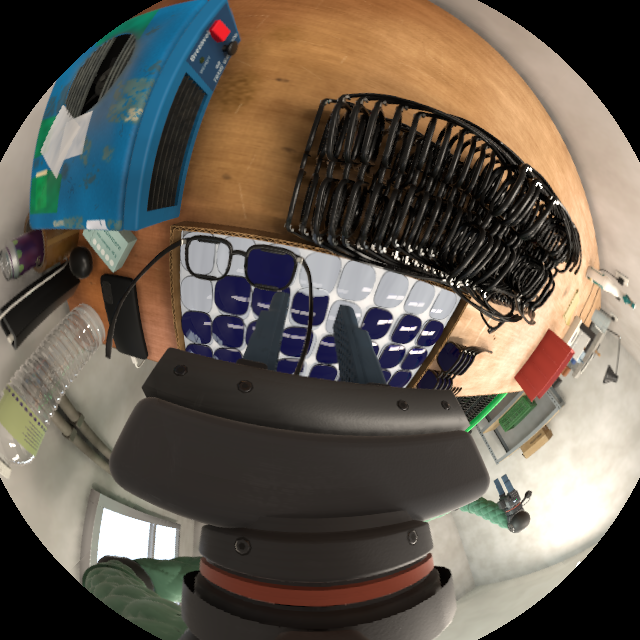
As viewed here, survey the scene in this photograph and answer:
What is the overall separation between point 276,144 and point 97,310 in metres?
0.382

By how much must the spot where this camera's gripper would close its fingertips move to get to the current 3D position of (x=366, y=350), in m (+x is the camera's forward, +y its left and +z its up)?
(-0.044, -0.030, -0.022)

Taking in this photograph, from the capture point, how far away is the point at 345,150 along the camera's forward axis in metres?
0.130

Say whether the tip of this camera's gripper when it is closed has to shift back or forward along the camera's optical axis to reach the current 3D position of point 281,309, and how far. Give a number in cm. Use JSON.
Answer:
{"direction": "back", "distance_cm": 2.9}

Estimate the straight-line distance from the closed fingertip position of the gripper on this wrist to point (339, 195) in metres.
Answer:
0.097

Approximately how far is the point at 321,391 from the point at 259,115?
0.261 metres

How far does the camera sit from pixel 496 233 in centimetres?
14.3

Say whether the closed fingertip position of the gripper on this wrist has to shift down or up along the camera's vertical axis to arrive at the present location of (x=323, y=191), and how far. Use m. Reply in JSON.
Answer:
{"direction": "up", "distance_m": 0.098}

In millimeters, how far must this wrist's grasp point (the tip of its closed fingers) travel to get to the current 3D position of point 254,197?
150

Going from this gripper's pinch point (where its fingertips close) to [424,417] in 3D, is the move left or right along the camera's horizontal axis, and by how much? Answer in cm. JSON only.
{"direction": "right", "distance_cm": 4.1}

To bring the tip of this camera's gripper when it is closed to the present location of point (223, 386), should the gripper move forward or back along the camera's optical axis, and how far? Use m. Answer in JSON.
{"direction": "back", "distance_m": 0.098}

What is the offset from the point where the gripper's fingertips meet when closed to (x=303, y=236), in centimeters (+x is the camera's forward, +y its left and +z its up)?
(4.2, 1.0, 7.3)

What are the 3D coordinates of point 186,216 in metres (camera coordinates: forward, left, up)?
(0.196, 0.155, 0.120)

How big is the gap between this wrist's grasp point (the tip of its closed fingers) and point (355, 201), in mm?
99

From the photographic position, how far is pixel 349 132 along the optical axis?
0.389 ft

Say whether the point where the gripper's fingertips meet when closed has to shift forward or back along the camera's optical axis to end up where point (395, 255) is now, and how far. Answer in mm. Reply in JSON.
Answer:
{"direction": "forward", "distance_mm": 59}

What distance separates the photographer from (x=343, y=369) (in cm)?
11.3

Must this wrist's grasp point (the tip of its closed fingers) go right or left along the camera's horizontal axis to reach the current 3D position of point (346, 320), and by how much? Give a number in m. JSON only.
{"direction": "right", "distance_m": 0.022}

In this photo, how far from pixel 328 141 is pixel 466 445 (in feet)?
0.648

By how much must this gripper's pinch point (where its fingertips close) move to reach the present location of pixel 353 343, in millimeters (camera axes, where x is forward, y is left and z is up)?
(-40, -23, -19)
